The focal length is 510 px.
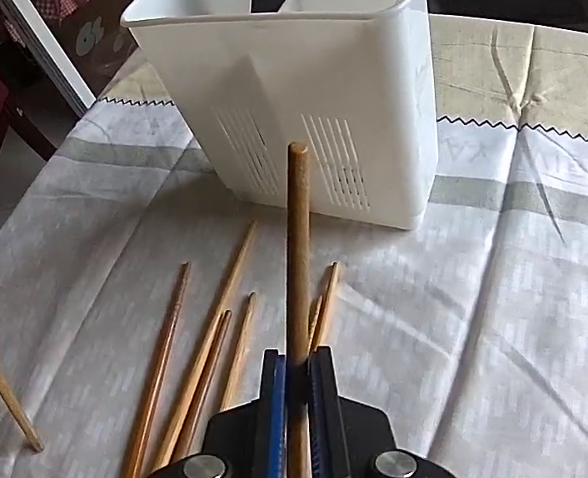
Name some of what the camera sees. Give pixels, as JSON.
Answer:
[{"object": "darker chopstick", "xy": [297, 260]}]

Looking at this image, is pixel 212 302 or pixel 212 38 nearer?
pixel 212 38

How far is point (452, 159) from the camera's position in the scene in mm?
327

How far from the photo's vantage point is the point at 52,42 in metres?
0.80

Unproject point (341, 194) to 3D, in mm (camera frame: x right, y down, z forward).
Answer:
(27, -26, 295)

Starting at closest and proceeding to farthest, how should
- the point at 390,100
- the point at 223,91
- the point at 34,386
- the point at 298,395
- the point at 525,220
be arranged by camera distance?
the point at 298,395
the point at 390,100
the point at 223,91
the point at 525,220
the point at 34,386

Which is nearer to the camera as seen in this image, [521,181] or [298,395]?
[298,395]

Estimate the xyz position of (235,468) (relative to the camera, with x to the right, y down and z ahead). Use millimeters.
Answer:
(-10, 39, 82)

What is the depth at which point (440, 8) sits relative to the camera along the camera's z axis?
1.54 metres

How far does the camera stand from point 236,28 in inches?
8.12

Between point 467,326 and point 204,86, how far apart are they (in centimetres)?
18.8

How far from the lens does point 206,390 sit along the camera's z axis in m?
0.28

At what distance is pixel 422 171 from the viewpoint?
267 mm

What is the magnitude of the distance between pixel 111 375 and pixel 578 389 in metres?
0.28

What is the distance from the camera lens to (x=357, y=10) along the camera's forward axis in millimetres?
236

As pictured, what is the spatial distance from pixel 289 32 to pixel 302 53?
0.040 ft

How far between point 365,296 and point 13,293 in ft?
0.91

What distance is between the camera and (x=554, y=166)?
0.30m
